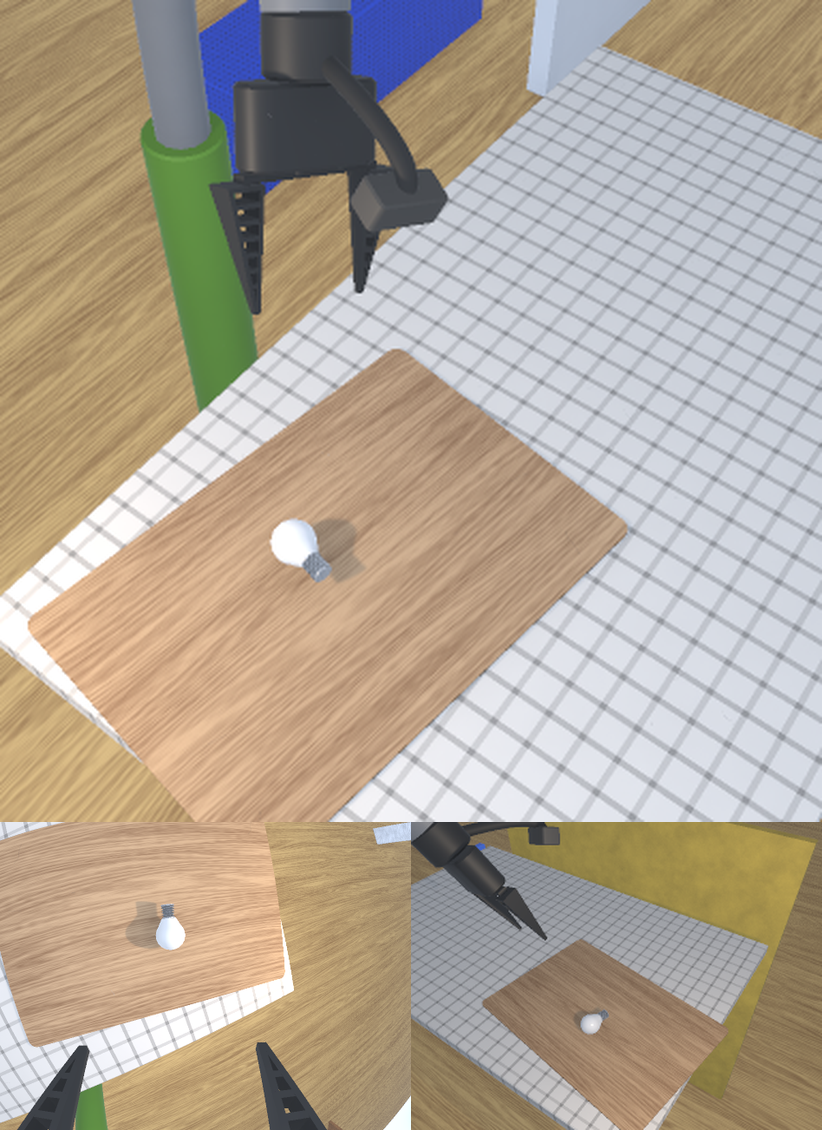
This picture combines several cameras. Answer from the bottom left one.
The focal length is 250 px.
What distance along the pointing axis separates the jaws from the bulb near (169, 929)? approx. 0.194 meters
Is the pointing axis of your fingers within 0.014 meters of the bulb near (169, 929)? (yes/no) no
